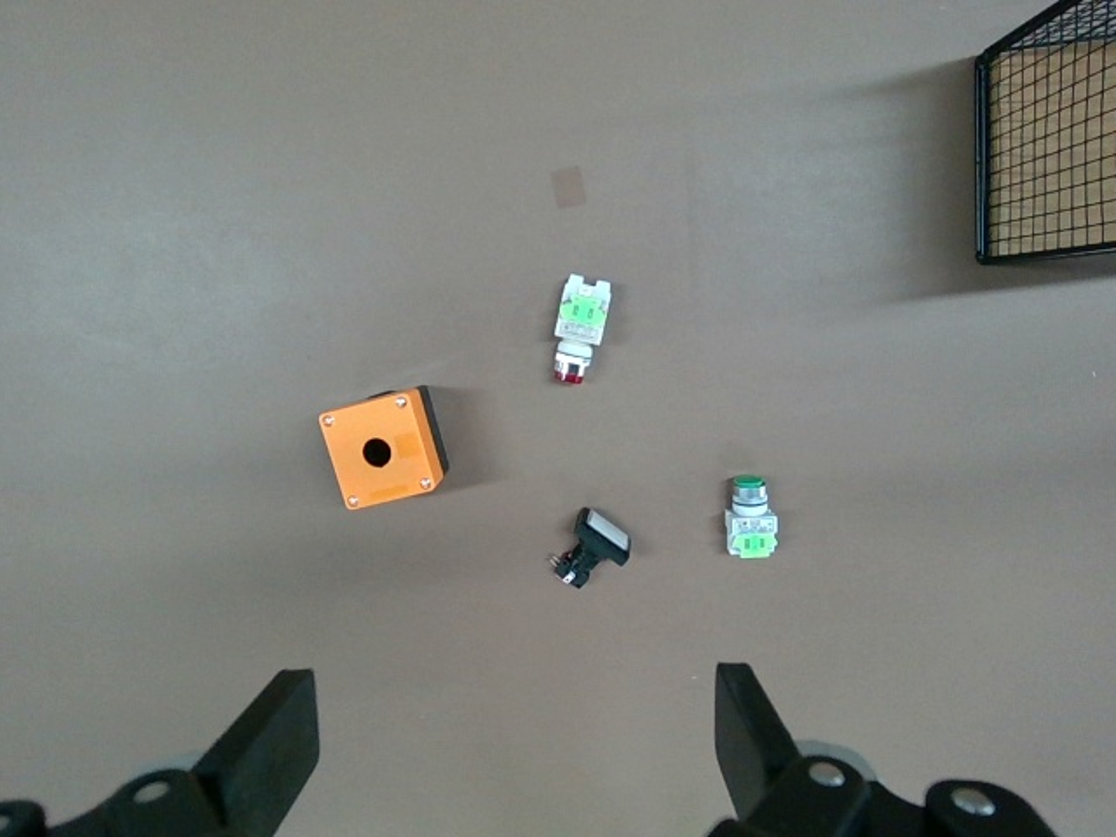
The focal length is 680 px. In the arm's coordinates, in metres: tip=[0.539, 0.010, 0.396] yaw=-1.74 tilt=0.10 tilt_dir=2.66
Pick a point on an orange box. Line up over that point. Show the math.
Orange box: pixel (386, 445)
Going straight down, the gripper lands at: (565, 413)
Offset right in the picture ≈ -0.136 m
Offset up in the picture ≈ -0.013 m
Picture right, in the arm's axes = (cos(yaw), sin(yaw)) = (cos(-1.74), sin(-1.74)) = (-0.168, -0.986)
Picture up, in the arm's axes = (-sin(yaw), cos(yaw)) = (0.986, -0.168)
Move = offset right * picture right + offset up * picture up = -0.136 * (-0.168, -0.986) + (-0.013) * (0.986, -0.168) = (0.010, 0.136) m
Target = tip + move = (0.539, 0.010) + (0.010, 0.136) = (0.549, 0.146) m
Distance to move = sqrt(0.010^2 + 0.136^2) = 0.136 m
Lined up already (within 0.02 m)? 0.136 >= 0.02, so no
